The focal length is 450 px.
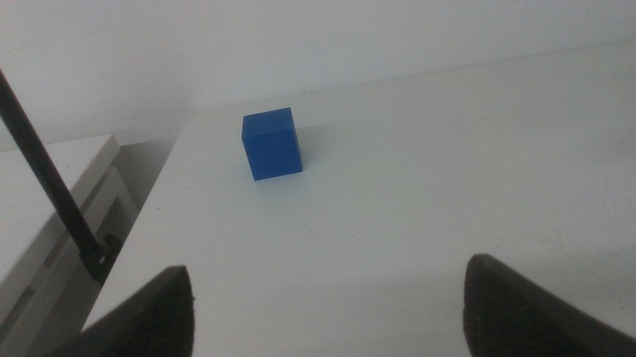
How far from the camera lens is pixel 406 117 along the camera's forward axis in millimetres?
515

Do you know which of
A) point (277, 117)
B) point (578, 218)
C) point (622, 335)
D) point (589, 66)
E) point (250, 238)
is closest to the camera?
point (622, 335)

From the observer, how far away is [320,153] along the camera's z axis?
481 mm

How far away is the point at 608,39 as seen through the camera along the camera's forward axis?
582 millimetres

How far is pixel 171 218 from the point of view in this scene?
0.42m

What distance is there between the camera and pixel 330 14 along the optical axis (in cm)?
56.7

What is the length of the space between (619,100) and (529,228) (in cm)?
23.3

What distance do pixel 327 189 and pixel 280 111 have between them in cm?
10.1

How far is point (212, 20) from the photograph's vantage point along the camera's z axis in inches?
22.46

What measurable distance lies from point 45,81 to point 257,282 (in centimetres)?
48.5

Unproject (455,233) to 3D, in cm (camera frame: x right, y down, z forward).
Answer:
(9.9, 4.0, 33.7)

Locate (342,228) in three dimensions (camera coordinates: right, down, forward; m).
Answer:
(0.016, 0.039, 0.366)

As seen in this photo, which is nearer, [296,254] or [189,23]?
[296,254]

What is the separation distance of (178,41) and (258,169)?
0.25 metres

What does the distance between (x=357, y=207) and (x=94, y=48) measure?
0.43m

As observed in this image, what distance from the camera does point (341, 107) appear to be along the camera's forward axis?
57.3cm

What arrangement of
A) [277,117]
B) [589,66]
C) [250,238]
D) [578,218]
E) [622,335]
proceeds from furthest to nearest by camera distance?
1. [589,66]
2. [277,117]
3. [250,238]
4. [578,218]
5. [622,335]

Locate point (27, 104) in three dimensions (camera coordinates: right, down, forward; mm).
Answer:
(-416, -108, 635)

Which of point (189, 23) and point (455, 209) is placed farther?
point (189, 23)

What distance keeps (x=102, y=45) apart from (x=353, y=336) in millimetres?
515

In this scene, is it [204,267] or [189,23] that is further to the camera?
[189,23]

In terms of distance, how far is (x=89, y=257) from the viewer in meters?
0.47

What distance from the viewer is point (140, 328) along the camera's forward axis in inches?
3.47
